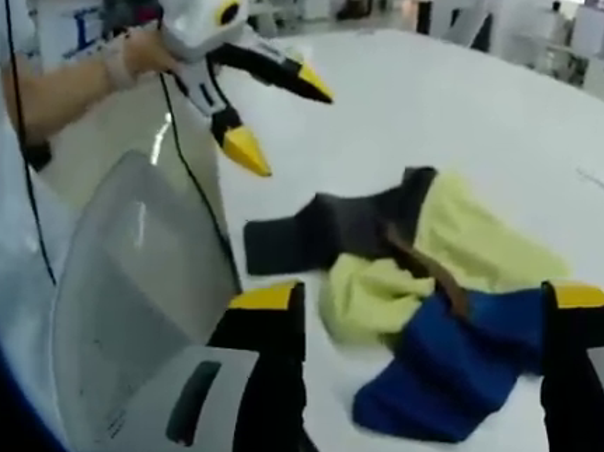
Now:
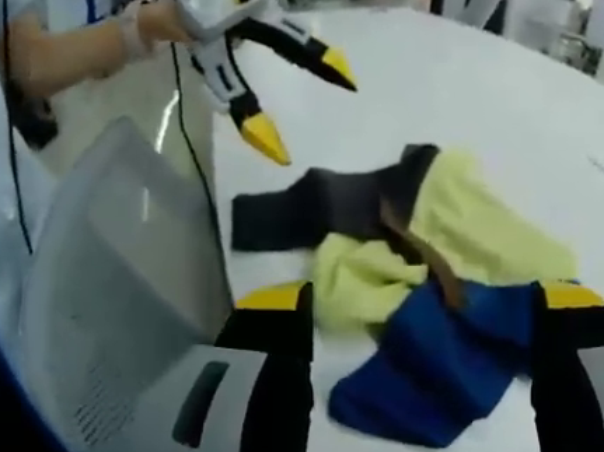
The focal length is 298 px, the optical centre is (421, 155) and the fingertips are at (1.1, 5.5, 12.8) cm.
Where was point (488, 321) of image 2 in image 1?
[496, 325]
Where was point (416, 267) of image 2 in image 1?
[424, 281]
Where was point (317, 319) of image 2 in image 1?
[335, 332]
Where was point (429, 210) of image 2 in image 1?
[430, 228]
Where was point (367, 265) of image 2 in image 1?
[378, 281]
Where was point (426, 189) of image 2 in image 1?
[427, 209]
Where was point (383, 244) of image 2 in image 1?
[391, 261]
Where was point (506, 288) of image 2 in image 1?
[508, 295]
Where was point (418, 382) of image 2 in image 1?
[433, 385]
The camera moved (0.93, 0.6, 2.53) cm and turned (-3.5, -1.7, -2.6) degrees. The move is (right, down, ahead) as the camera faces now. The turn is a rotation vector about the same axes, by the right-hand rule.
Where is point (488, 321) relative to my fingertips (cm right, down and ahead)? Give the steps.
Same point in image 1: (496, 325)
Lens distortion: too large to triangulate
Estimated depth ~ 20.4 cm
Right of the camera ~ 5.2 cm
Down from the camera ~ 13.1 cm
From the fingertips = (right, down, depth) - fingertips = (5.2, 13.1, 20.4) - (1.1, 5.5, 12.8) = (4.1, 7.6, 7.6) cm
Between the fingers? no
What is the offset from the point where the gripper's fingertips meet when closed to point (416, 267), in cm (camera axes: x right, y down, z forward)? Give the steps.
Same point in image 1: (424, 281)
Lens distortion: small
Corrected for the turn = (424, 281) rotated by (3.5, 1.7, 2.6) degrees = (427, 260)
Parallax in x = 427 - 416 = 11 px
Pixels from centre = 427 - 421 = 6 px
Depth = (focal length * move right - pixels from centre * move ahead) / parallax = (298 * 0.93 - 6 * 2.53) / 11 = (277.14 - 15.18) / 11 = 261.96 / 11 = 23.8 cm
Right of the camera ~ -0.4 cm
Down from the camera ~ 9.5 cm
From the fingertips = (right, down, depth) - fingertips = (-0.4, 9.5, 23.8) - (1.1, 5.5, 12.8) = (-1.5, 4.0, 11.0) cm
Between the fingers? no
